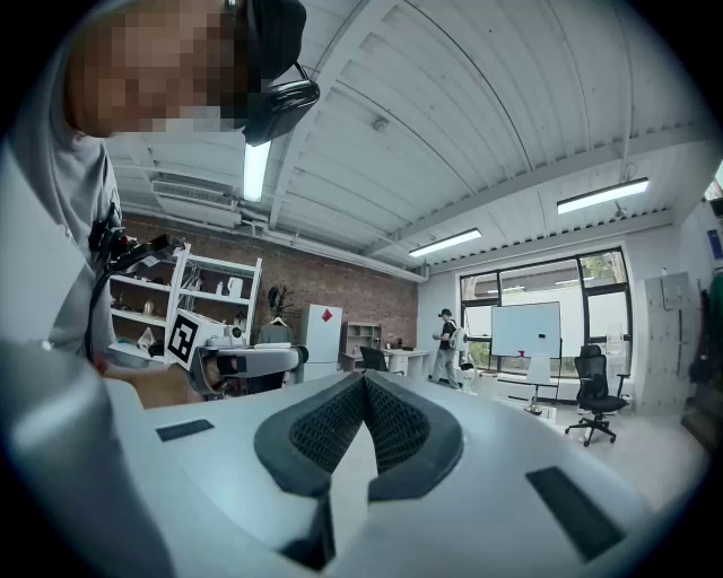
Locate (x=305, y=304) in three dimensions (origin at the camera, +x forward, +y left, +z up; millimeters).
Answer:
(3018, 1030, -304)

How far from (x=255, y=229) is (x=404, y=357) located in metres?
3.823

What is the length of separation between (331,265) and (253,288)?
1.689 meters

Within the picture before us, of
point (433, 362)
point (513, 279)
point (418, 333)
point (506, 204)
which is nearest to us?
point (506, 204)

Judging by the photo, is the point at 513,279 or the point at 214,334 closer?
the point at 214,334

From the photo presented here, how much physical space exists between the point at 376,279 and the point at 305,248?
1.836m

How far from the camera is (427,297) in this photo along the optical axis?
4.537m

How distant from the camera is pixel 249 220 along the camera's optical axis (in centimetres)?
228.2

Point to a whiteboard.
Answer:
[525, 330]

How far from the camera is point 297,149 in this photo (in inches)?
49.96

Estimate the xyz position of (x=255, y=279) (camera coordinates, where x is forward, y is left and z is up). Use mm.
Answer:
(2011, 1382, 108)

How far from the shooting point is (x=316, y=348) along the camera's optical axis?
7.878 ft

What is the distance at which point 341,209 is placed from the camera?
2.441 m

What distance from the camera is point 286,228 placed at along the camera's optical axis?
3040 millimetres

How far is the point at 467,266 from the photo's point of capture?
12.138ft

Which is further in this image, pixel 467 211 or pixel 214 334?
pixel 467 211

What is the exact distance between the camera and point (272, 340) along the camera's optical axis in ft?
7.041

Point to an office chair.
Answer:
(597, 397)

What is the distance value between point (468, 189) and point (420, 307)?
136.43 inches
